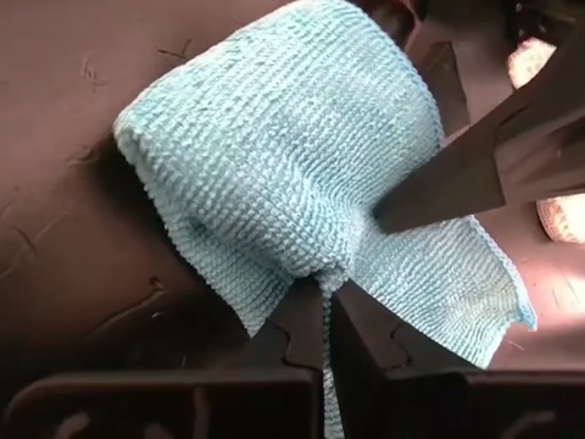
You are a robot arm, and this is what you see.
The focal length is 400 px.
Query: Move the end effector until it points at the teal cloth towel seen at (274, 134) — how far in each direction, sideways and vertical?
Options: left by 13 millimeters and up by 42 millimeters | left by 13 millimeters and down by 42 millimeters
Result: left by 13 millimeters and up by 42 millimeters
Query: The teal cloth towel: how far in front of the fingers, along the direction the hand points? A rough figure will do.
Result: 7 millimeters
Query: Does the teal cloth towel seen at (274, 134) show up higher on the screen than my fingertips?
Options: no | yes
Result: yes
